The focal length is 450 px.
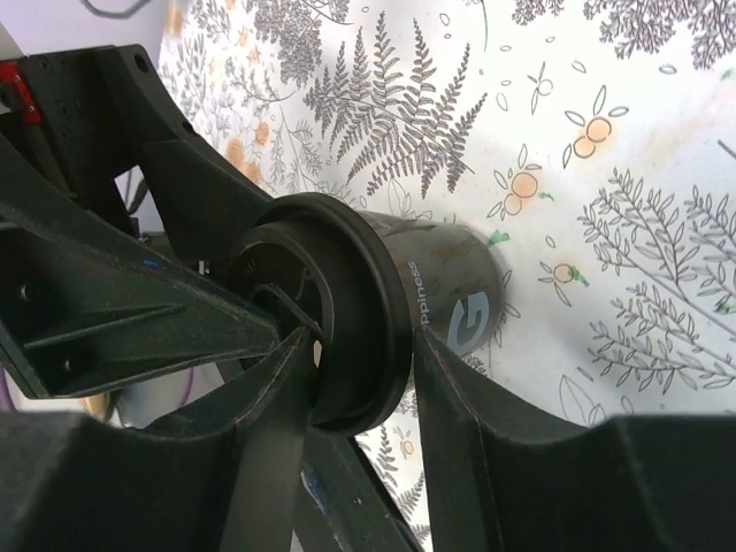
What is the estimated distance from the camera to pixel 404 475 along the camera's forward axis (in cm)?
27.2

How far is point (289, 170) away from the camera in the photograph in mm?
347

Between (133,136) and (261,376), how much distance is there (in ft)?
0.51

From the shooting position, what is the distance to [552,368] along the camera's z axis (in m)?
0.20

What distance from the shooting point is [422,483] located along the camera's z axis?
261 millimetres

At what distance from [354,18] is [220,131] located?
8.19 inches

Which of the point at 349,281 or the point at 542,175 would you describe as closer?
the point at 349,281

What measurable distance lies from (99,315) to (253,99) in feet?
0.94

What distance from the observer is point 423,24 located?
9.48 inches

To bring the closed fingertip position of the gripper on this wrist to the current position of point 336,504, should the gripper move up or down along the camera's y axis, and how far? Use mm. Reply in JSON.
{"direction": "down", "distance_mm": 144}

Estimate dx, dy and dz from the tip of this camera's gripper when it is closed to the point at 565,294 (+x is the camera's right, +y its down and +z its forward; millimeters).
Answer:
(85, -13, 42)

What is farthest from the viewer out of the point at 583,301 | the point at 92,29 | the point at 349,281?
the point at 92,29

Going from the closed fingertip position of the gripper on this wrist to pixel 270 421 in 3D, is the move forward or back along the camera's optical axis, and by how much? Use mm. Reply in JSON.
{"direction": "back", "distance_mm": 67}

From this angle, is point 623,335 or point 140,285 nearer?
point 140,285

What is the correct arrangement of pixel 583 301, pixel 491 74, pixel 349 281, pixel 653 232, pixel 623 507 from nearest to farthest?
pixel 623 507 → pixel 349 281 → pixel 653 232 → pixel 583 301 → pixel 491 74

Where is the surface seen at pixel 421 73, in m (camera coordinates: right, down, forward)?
(0.029, -0.113, 0.243)

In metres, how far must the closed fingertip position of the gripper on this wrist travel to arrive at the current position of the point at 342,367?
0.02

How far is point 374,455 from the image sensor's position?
29.1cm

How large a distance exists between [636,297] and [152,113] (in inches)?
8.30

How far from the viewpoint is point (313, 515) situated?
0.35 m

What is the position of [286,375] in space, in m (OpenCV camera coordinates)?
(-0.018, 0.021, 0.102)

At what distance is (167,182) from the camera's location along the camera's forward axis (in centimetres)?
20.7

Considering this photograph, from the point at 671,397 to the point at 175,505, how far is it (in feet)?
0.58

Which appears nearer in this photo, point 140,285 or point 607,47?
point 140,285

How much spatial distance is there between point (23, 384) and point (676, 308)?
0.23 m

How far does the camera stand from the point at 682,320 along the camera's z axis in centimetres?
16.0

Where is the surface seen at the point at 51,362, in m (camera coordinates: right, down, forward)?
(-0.105, 0.027, 0.148)
